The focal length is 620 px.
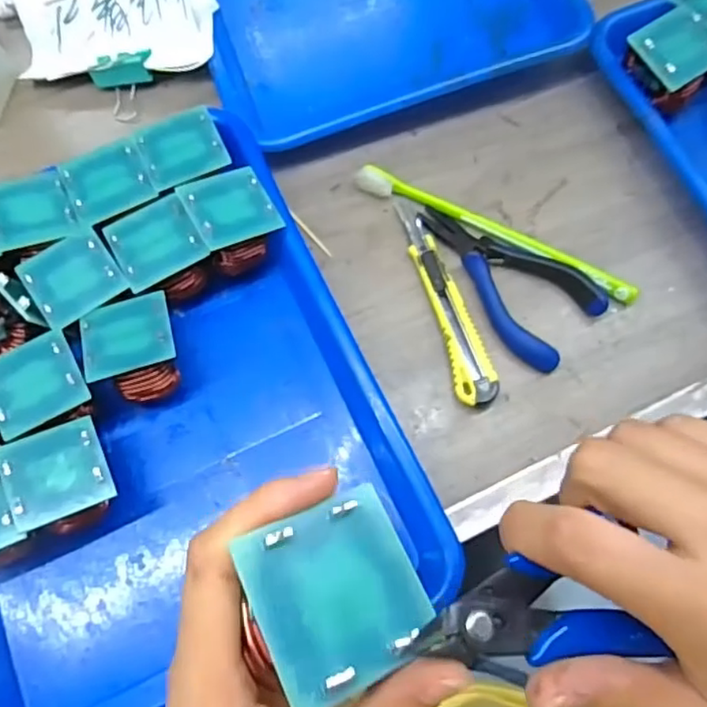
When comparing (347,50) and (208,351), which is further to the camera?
(347,50)

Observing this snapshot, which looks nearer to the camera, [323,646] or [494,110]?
[323,646]

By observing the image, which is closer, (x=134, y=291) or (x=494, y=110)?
(x=134, y=291)

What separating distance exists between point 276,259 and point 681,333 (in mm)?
251

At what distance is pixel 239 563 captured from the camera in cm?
15.8

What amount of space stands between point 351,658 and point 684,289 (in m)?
0.34

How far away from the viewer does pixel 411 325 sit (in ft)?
1.26

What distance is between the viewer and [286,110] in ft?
1.43

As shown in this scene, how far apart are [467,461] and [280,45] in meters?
0.33

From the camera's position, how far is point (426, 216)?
0.40 metres

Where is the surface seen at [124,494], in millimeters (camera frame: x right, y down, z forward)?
(-129, 80, 349)

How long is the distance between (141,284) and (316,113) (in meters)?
0.18

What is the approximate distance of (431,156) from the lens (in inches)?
16.58

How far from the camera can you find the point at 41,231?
14.00 inches

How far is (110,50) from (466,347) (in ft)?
1.09

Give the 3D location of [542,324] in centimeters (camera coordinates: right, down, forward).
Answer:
(11.5, -1.8, 37.8)

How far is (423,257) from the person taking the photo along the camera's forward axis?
15.23 inches

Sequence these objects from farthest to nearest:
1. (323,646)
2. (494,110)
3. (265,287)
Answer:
(494,110), (265,287), (323,646)

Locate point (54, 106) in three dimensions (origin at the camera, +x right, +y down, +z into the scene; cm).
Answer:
(-21.6, -17.8, 45.2)

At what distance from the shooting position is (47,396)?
0.32 m

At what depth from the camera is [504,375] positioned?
14.52 inches

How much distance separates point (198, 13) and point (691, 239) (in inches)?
14.11

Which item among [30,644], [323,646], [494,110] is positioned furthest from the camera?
[494,110]
